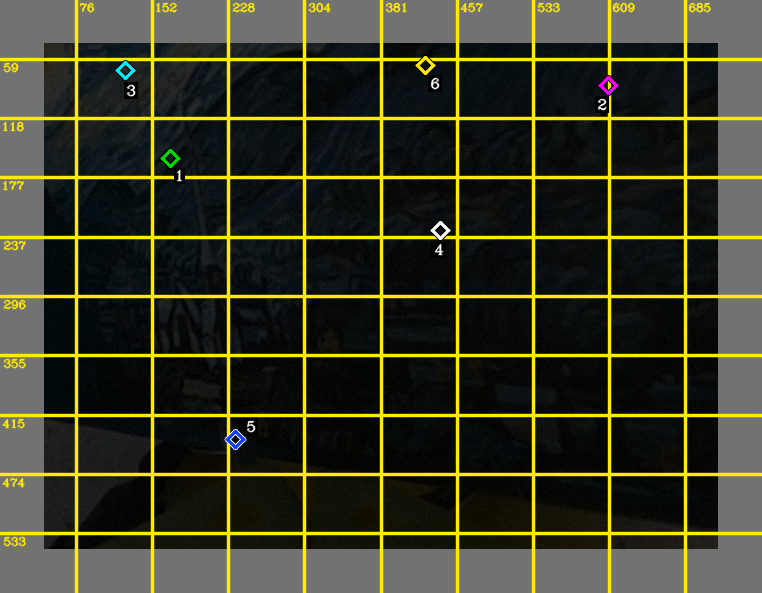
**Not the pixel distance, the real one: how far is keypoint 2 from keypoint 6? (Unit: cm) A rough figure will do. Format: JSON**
{"result_cm": 2}

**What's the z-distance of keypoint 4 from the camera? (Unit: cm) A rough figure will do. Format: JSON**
{"result_cm": 8}

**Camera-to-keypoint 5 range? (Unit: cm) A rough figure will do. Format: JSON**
{"result_cm": 11}

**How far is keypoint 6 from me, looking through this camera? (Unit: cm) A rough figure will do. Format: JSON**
{"result_cm": 8}

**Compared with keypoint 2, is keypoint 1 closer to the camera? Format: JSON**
{"result": false}

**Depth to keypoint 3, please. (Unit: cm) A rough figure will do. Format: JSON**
{"result_cm": 11}

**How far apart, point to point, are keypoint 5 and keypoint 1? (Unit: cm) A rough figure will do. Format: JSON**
{"result_cm": 4}

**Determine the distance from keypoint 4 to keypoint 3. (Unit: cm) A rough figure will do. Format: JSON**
{"result_cm": 6}

